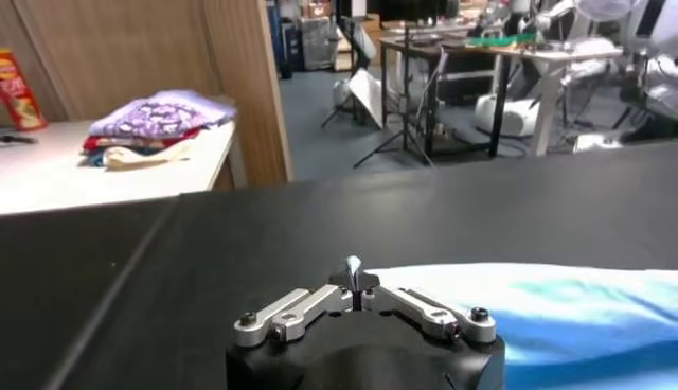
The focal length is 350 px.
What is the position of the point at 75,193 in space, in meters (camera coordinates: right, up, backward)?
(-0.458, 0.012, -0.603)

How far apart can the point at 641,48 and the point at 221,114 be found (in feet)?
6.225

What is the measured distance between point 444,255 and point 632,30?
1.965 metres

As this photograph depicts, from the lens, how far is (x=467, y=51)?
1.866 m

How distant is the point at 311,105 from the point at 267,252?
3772 millimetres

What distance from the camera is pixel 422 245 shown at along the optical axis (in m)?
0.409

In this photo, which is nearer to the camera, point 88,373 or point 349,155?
point 88,373

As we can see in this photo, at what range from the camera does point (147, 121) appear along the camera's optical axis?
70.7 centimetres

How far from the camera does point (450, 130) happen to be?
9.619 ft

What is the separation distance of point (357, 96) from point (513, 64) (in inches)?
50.82

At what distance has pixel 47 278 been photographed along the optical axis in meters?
0.398

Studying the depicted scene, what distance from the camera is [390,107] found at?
326.4 cm

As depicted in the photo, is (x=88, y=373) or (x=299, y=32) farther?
(x=299, y=32)

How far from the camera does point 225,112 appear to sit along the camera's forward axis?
0.890 metres

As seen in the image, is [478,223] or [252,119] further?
[252,119]

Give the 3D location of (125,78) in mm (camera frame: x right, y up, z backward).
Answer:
(-703, 399, -1142)

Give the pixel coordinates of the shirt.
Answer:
(551,313)

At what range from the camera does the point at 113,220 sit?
502 millimetres
